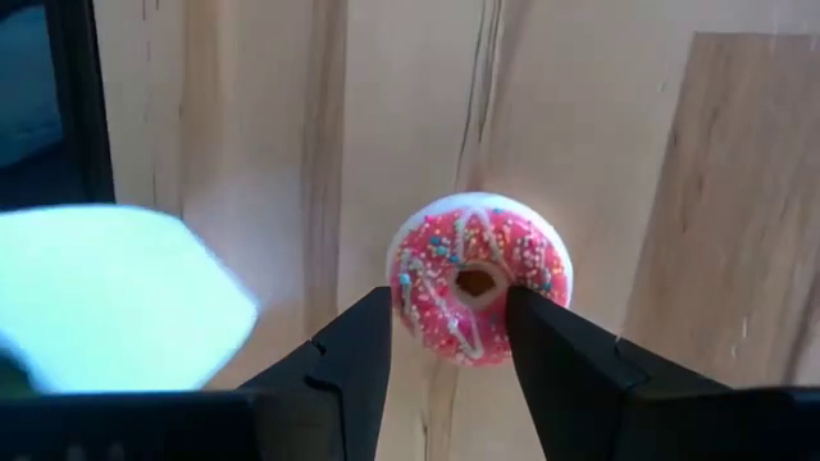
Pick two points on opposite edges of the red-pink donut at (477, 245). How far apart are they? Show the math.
Physical span ≈ 4.4 cm
Opposite edges: (409, 328), (542, 218)
Apparent span = sqrt((542 - 409)^2 + (328 - 218)^2) = 173 px
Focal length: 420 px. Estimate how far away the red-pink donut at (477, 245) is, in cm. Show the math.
Depth = focal length * physical span / apparent span = 420 * 4.4 / 173 = 10.7 cm
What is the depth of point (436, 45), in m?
0.116
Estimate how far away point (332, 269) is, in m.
0.142
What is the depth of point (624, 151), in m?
0.108
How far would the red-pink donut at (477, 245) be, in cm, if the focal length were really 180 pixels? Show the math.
Depth = focal length * physical span / apparent span = 180 * 4.4 / 173 = 4.6 cm
